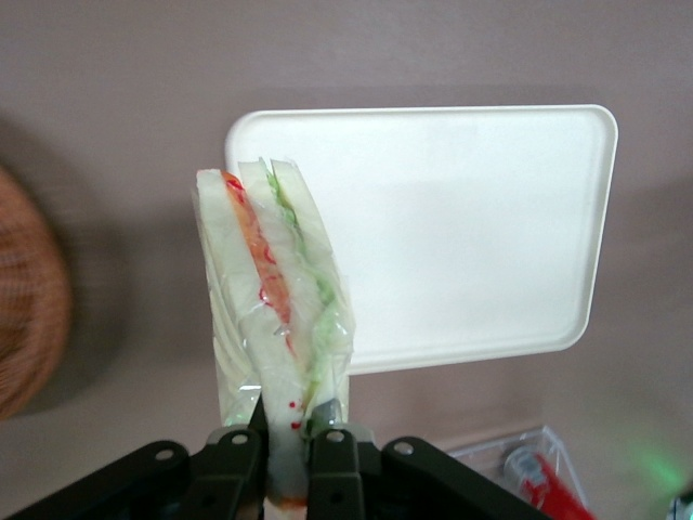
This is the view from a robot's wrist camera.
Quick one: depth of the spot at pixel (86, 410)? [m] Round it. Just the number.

0.42

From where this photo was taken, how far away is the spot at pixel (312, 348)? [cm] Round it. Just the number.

15

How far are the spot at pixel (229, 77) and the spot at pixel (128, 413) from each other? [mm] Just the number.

346

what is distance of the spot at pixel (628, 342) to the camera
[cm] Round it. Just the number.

52

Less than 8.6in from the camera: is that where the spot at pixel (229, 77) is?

nope

